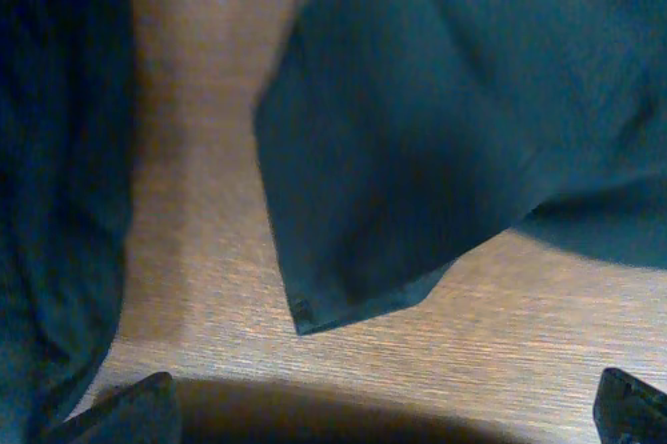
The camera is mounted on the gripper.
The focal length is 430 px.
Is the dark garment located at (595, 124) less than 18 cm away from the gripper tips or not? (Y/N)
Y.
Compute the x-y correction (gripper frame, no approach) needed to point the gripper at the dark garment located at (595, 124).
7.7 cm right, then 4.0 cm up.
